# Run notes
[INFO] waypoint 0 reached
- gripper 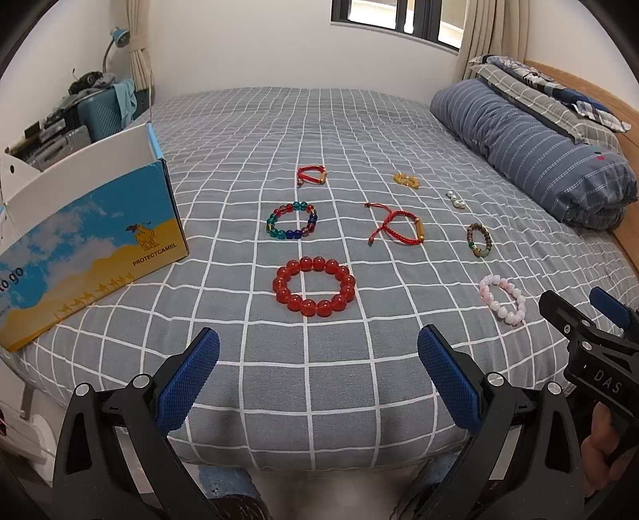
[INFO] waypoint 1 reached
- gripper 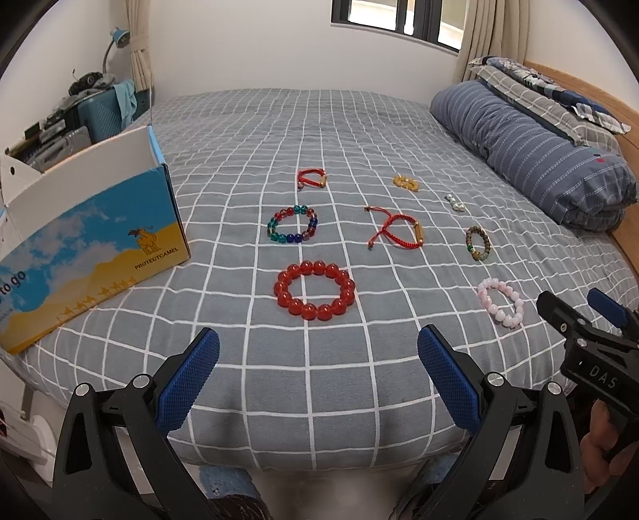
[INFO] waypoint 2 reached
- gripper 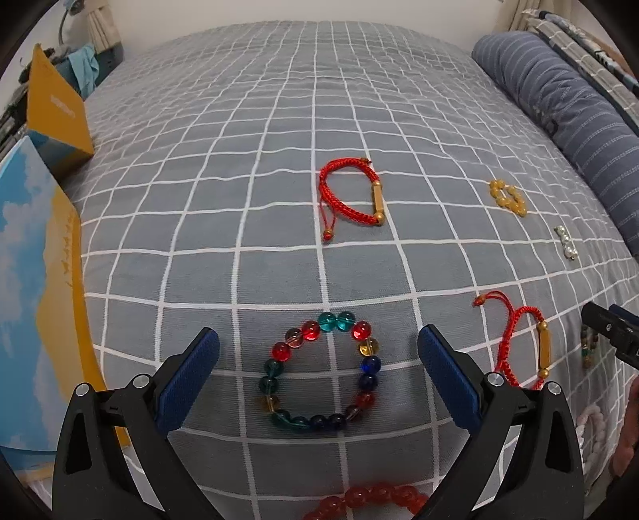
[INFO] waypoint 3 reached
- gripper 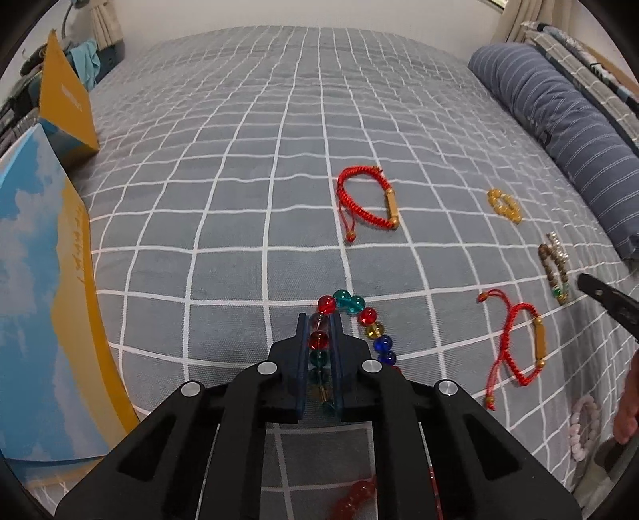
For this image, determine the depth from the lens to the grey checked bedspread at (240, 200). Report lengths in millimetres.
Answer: 181 mm
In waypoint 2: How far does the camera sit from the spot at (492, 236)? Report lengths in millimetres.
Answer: 162 mm
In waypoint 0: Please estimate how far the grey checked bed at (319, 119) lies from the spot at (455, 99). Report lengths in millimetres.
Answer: 589 mm
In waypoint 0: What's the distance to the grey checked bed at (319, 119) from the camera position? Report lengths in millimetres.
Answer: 733 mm
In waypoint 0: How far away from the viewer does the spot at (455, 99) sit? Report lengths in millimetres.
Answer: 726 mm
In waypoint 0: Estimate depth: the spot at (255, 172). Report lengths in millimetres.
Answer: 398 mm
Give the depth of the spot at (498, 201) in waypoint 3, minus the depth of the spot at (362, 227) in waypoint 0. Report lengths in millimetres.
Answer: -83 mm
